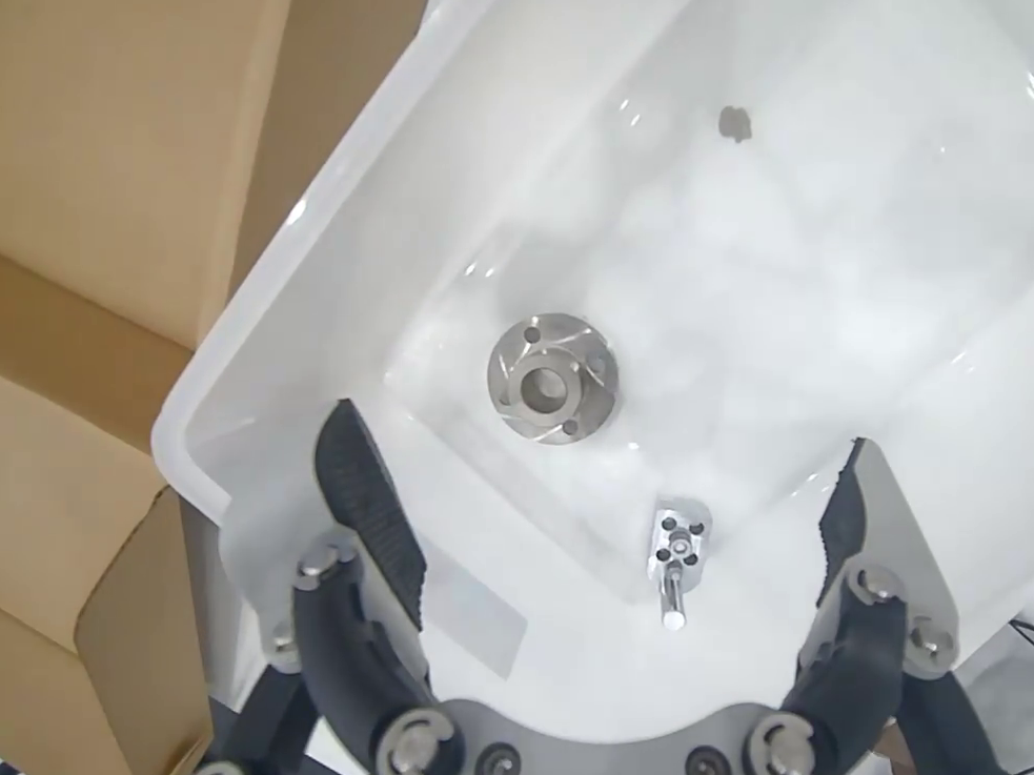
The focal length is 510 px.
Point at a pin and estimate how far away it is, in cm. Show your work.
Location: (676, 558)
Endpoints: (647, 558), (702, 568)
Size in the image = √((702 − 647)² + (568 − 558)²) = 56 px
Physical size ≈ 2.6 cm
Distance from the camera = focal length × physical size / size in the image = 510 × 2.6 / 56 = 23.7 cm
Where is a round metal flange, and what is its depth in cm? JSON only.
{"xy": [550, 379], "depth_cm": 20.6}
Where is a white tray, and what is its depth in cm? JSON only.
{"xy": [262, 284], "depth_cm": 12.2}
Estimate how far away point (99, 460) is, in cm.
17.6
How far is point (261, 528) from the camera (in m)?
0.089
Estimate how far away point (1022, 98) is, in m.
0.168
